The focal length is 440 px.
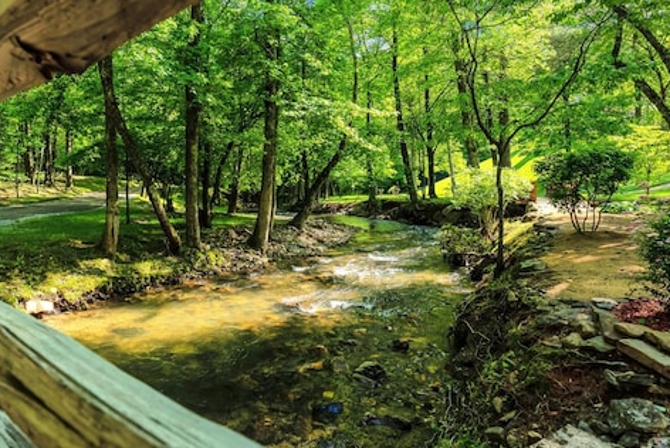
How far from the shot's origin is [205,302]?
8.76 meters

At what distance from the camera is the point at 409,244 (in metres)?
15.6

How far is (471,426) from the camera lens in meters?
4.18

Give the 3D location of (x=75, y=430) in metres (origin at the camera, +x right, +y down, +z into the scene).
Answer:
(-0.35, 0.28, 0.59)

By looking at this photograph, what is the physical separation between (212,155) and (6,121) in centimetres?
849

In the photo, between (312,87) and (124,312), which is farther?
(312,87)

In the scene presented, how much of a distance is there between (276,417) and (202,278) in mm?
6259

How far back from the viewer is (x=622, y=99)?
24.3ft

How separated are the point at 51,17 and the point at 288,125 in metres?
13.2

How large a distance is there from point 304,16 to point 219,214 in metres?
9.41

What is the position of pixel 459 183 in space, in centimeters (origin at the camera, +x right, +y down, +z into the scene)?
(305, -103, 1127)

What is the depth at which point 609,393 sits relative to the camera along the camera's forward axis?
3.78 m

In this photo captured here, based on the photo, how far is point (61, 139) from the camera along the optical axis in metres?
30.2

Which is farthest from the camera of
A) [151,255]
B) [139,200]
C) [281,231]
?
[139,200]

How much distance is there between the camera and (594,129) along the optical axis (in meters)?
7.73

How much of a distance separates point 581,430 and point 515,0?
6093 millimetres

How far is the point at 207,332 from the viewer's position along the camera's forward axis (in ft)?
23.7

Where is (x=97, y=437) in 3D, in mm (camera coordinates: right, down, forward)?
(-300, 268, 553)

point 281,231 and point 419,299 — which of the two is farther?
point 281,231

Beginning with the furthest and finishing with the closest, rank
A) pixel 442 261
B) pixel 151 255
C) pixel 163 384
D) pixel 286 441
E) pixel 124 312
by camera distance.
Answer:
pixel 442 261 → pixel 151 255 → pixel 124 312 → pixel 163 384 → pixel 286 441

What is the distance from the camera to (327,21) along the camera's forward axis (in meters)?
12.4

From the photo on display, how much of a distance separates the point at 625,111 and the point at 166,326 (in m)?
8.86

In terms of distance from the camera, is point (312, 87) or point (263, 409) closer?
point (263, 409)
